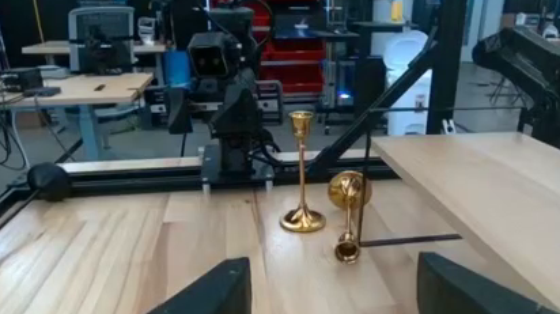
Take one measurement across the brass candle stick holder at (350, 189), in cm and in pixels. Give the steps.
Real span: about 12.6 cm
Opposite edges: (350, 171), (350, 263)
Span in pixels = 263 - 171 = 92 px
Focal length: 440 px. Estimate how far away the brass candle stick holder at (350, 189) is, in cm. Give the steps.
Depth = focal length * real span / span in pixels = 440 * 12.6 / 92 = 60.3 cm
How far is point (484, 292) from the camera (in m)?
0.08
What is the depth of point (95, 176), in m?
0.78
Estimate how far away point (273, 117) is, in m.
0.57
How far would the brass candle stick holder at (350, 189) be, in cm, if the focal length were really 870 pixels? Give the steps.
Depth = focal length * real span / span in pixels = 870 * 12.6 / 92 = 119.2 cm
